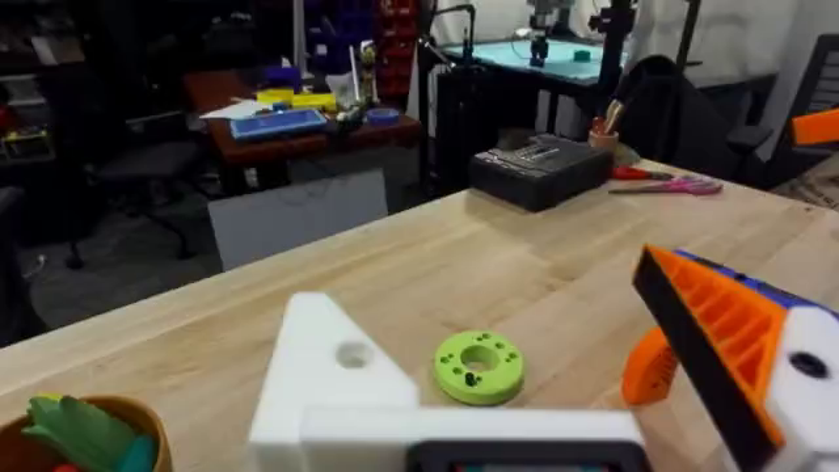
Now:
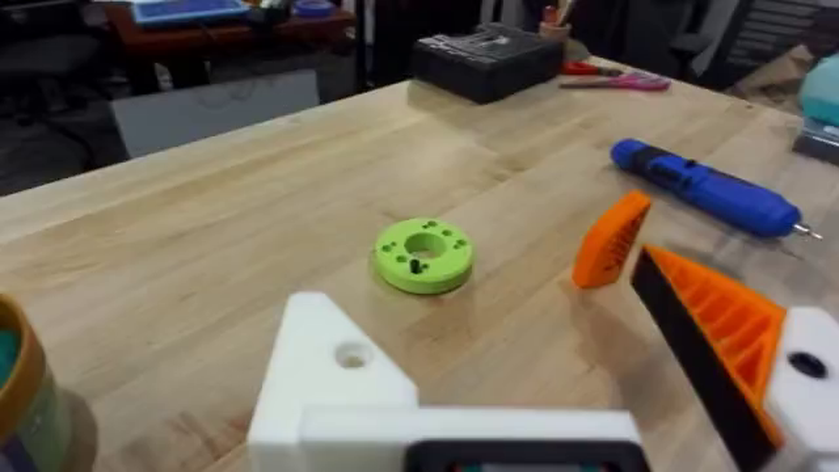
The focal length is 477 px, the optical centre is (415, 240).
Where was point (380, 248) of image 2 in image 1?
[439, 359]
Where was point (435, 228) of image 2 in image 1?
[489, 341]
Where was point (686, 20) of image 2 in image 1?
[746, 109]
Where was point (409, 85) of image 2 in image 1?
[467, 195]
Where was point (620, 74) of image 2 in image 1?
[671, 177]
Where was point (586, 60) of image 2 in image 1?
[637, 165]
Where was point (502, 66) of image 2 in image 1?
[552, 178]
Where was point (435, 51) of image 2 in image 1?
[490, 165]
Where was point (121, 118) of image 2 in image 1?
[214, 219]
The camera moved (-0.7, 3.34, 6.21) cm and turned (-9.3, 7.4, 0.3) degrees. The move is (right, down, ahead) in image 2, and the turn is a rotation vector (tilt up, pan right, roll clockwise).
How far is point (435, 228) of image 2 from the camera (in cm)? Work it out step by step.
In image 1: (489, 341)
Lens distortion: small
Corrected for the turn = (489, 341) rotated by (9.3, -7.4, -0.3) degrees = (426, 261)
Parallax in y = 261 - 228 = 33 px
Pixels from centre = 261 - 240 = 21 px
Depth = (focal length * move down - pixels from centre * move ahead) / parallax = (477 * 3.34 - 21 * 6.21) / 33 = (1593.18 - 130.41) / 33 = 1462.77 / 33 = 44.3 cm
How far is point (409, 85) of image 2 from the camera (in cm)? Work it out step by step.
In image 1: (467, 195)
Lens distortion: small
Corrected for the turn = (467, 195) rotated by (9.3, -7.4, -0.3) degrees = (405, 115)
Parallax in y = 115 - 85 = 30 px
Pixels from centre = 115 - 240 = -125 px
Depth = (focal length * move down - pixels from centre * move ahead) / parallax = (477 * 3.34 - (-125) * 6.21) / 30 = (1593.18 - (-776.25)) / 30 = 2369.43 / 30 = 79.0 cm
